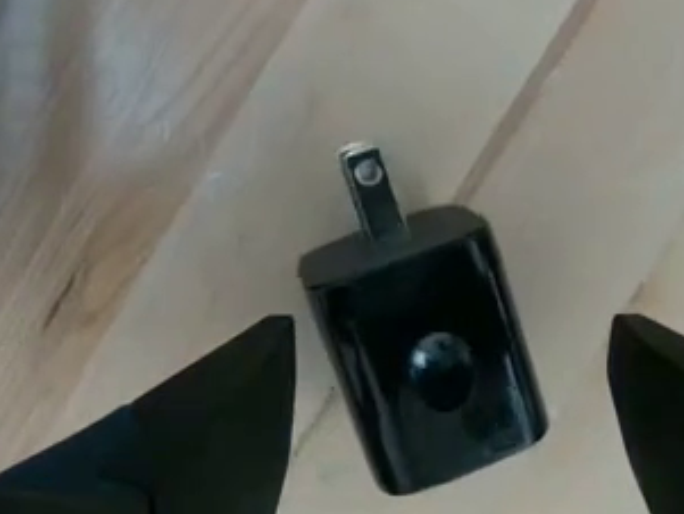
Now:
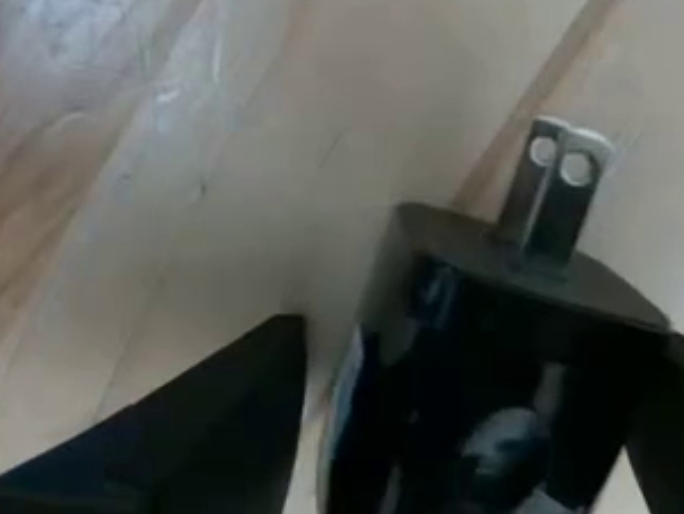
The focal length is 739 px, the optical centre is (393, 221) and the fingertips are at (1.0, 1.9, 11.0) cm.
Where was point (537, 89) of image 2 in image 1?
[481, 164]
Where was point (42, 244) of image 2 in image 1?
[122, 284]
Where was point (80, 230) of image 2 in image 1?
[150, 272]
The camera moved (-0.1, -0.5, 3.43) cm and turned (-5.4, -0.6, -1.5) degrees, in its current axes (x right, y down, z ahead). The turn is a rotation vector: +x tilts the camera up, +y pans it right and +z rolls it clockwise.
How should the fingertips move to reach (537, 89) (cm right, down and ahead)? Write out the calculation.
Match in image 1: (481, 164)
Lens distortion: small
Corrected for the turn = (481, 164) rotated by (5.4, 0.6, 1.5) degrees = (492, 96)
Disparity in x = 492 - 537 = -45 px
Pixels from centre = 492 - 393 = 99 px
Depth = (focal length · move right - pixels from centre · move ahead) / disparity = (739 · (-0.1) - 99 · 3.43) / (-45) = (-73.9 - 339.57) / (-45) = -413.47 / (-45) = 9.2 cm
Right of the camera = (x - centre x) · depth / focal length = (537 - 393) · 9.2 / 739 = 1.8 cm
Down from the camera = (y - centre y) · depth / focal length = (89 - 221) · 9.2 / 739 = -1.6 cm
From the fingertips = (right, down, depth) - fingertips = (1.8, -1.6, 9.2) - (1.0, 1.9, 11.0) = (0.8, -3.5, -1.8) cm
If I closed now, would that point be between the fingertips? no
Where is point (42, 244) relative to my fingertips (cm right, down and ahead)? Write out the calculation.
Match in image 1: (122, 284)
Lens distortion: small
Corrected for the turn = (122, 284) rotated by (5.4, 0.6, 1.5) degrees = (131, 207)
Disparity in x = 131 - 42 = 89 px
Pixels from centre = 131 - 393 = -262 px
Depth = (focal length · move right - pixels from centre · move ahead) / disparity = (739 · (-0.1) - (-262) · 3.43) / 89 = (-73.9 - (-898.66)) / 89 = 824.76 / 89 = 9.3 cm
Right of the camera = (x - centre x) · depth / focal length = (42 - 393) · 9.3 / 739 = -4.4 cm
Down from the camera = (y - centre y) · depth / focal length = (244 - 221) · 9.3 / 739 = 0.3 cm
From the fingertips = (right, down, depth) - fingertips = (-4.4, 0.3, 9.3) - (1.0, 1.9, 11.0) = (-5.4, -1.6, -1.7) cm
If I closed now, would that point be between the fingertips? no
